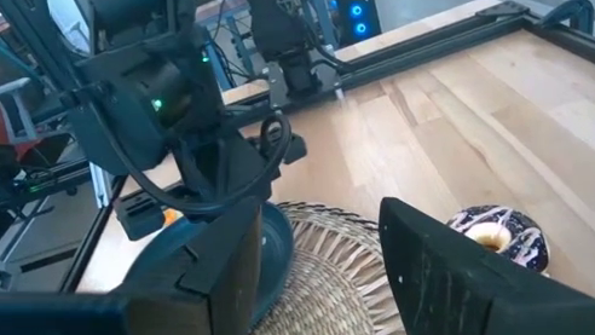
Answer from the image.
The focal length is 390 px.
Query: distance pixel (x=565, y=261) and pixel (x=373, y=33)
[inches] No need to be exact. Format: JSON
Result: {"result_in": 98}
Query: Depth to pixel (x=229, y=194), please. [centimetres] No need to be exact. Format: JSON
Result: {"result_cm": 29}
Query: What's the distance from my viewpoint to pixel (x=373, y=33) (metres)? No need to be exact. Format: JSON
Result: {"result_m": 2.59}
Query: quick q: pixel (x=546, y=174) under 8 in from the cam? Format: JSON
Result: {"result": false}
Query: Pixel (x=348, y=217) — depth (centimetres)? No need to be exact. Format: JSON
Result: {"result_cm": 43}
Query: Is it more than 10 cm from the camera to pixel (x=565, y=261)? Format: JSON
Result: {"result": true}
